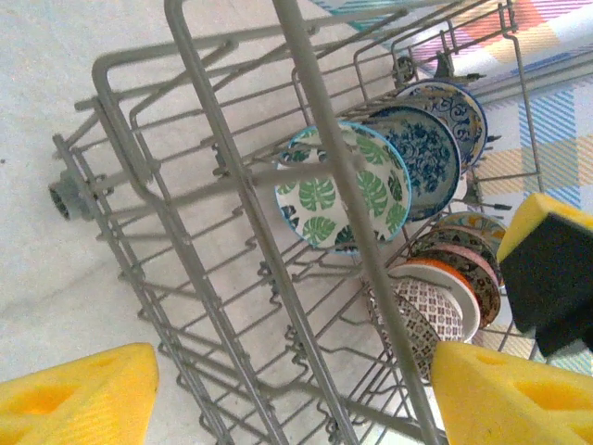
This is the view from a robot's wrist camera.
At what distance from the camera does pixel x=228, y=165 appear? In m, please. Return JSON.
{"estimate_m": 0.103}
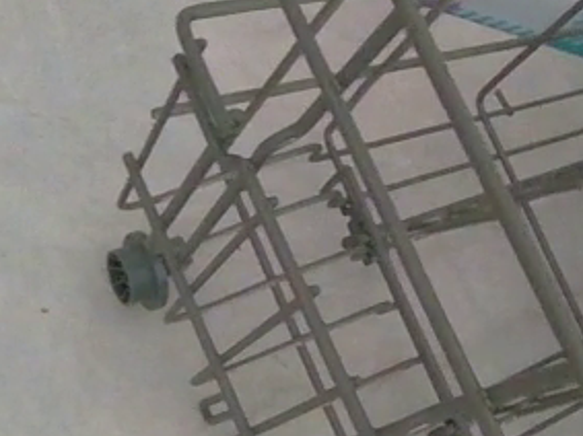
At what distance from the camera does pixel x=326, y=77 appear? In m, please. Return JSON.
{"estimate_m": 0.213}
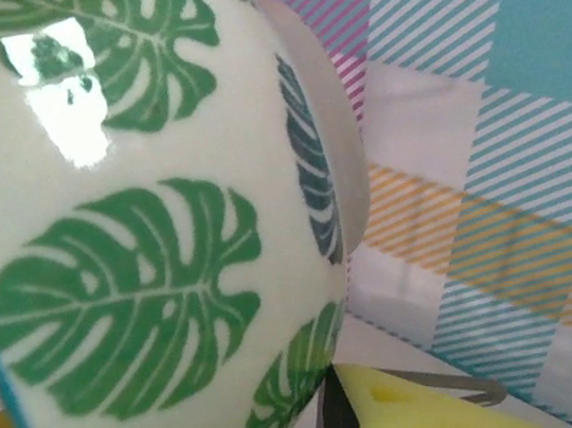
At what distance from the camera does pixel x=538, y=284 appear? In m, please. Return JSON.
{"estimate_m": 0.443}
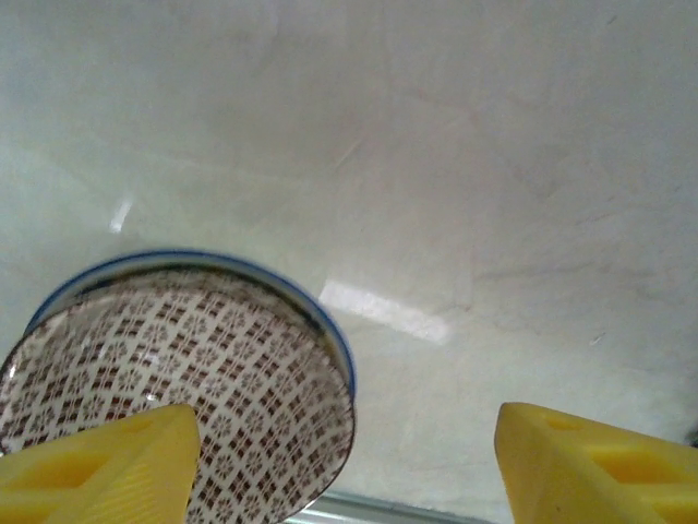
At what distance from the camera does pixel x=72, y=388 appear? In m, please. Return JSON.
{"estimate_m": 0.156}
